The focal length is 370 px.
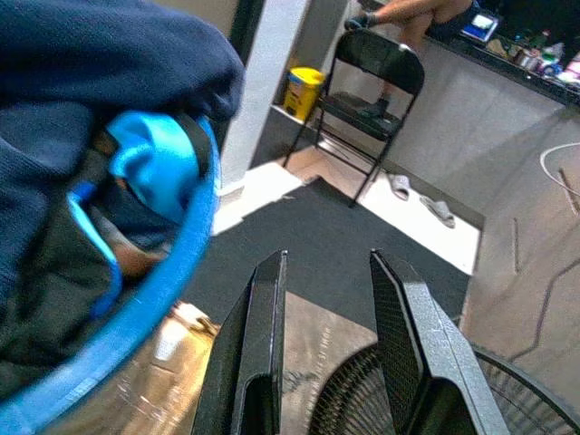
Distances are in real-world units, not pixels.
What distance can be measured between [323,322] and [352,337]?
94mm

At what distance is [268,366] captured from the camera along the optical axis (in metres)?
0.069

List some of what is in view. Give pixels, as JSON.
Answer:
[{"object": "black folding chair", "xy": [371, 82]}, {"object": "yellow bin", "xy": [303, 91]}]

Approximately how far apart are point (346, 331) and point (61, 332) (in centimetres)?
103.1

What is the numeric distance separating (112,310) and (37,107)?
8.7 cm

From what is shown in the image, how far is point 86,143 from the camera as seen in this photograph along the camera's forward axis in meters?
0.158

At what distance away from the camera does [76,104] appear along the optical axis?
0.509 ft

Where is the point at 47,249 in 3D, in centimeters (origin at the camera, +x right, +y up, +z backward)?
(-8.6, -1.3, -13.0)

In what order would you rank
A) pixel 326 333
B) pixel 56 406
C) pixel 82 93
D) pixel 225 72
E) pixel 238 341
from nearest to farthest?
pixel 238 341
pixel 56 406
pixel 82 93
pixel 225 72
pixel 326 333

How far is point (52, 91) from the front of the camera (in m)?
0.154

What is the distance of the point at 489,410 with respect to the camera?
2.46 inches

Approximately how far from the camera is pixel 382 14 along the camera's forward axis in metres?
1.446

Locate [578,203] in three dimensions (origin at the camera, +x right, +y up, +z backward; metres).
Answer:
(0.820, 0.027, -1.035)

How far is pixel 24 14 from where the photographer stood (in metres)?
0.135

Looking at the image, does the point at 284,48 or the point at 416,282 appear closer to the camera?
the point at 416,282

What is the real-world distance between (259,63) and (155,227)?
96.4 centimetres

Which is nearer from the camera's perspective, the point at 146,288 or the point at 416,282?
the point at 416,282

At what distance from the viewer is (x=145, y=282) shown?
146mm
